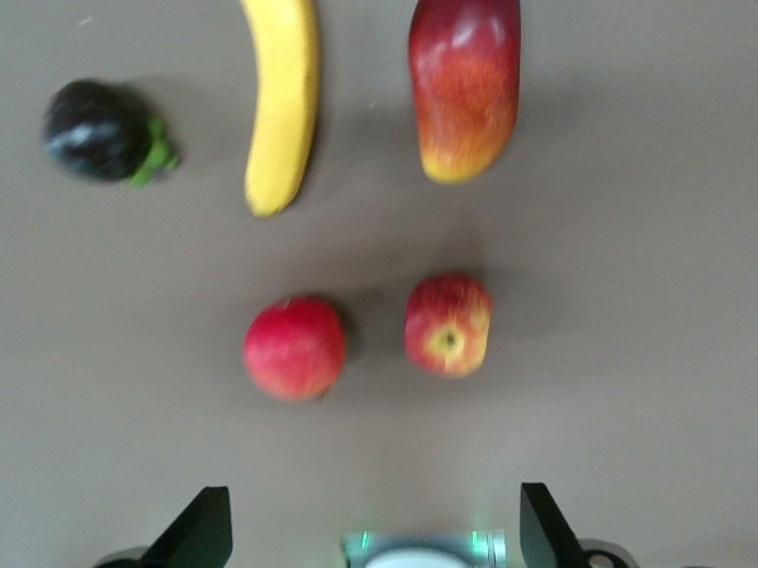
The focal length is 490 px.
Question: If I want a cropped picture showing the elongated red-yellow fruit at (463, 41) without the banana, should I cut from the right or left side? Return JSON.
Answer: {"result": "left"}

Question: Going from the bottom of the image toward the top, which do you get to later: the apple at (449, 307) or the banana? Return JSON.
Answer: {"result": "the banana"}

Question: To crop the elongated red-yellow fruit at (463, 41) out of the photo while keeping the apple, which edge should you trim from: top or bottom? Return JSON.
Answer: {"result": "top"}

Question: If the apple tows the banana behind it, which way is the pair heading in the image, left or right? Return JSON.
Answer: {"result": "right"}

